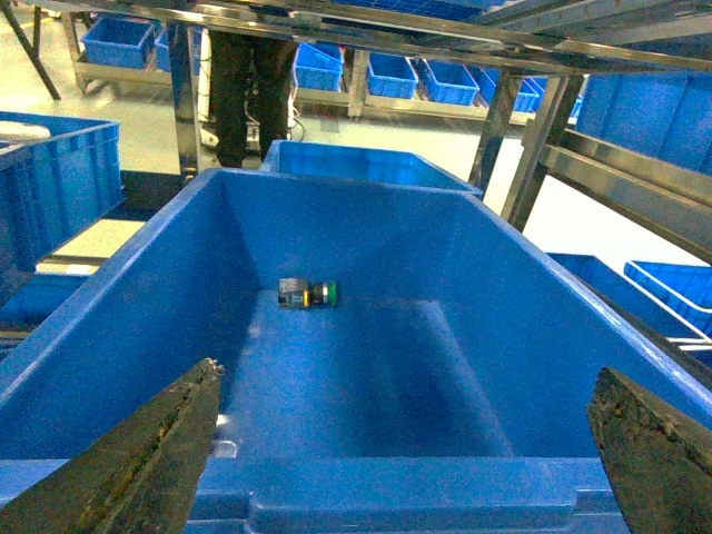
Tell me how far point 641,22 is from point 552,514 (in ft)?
1.203

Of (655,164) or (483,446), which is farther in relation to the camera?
(655,164)

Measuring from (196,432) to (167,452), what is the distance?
11 millimetres

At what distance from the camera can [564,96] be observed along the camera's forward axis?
2.934ft

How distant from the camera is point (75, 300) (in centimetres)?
25.2

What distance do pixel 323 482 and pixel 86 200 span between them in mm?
815

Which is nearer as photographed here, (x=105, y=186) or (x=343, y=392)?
(x=343, y=392)

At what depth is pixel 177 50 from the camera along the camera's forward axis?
830mm

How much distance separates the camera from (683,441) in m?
0.074

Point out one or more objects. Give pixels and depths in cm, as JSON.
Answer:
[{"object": "green button", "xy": [308, 293], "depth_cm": 60.4}, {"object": "smaller bin", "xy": [356, 161], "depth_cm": 101.3}]

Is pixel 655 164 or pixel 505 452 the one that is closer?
pixel 505 452

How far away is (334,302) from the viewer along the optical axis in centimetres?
61.2

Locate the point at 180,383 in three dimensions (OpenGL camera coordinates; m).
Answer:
(-0.037, -0.022, -0.090)

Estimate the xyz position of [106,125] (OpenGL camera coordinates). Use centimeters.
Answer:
(-50.1, 29.5, -86.1)

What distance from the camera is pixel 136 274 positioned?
31.0cm

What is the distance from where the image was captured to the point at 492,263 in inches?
19.71

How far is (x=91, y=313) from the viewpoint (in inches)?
9.81

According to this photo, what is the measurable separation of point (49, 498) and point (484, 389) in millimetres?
469
